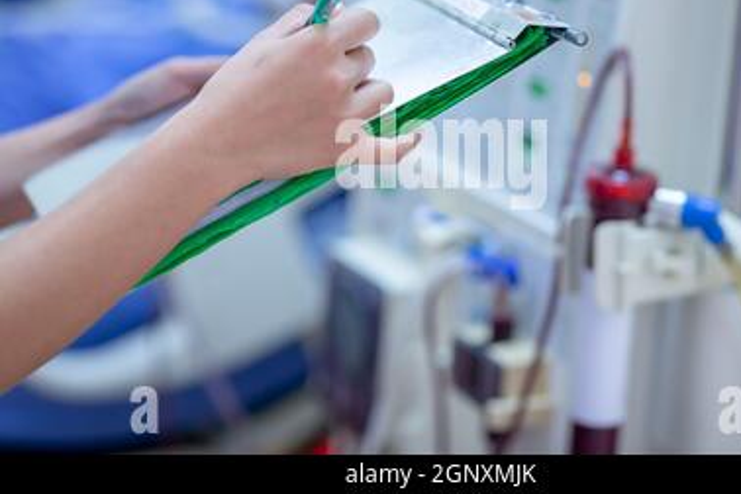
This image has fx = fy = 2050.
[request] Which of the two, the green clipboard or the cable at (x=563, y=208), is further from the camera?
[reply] The cable.
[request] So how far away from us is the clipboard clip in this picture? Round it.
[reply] Around 1.4 m.
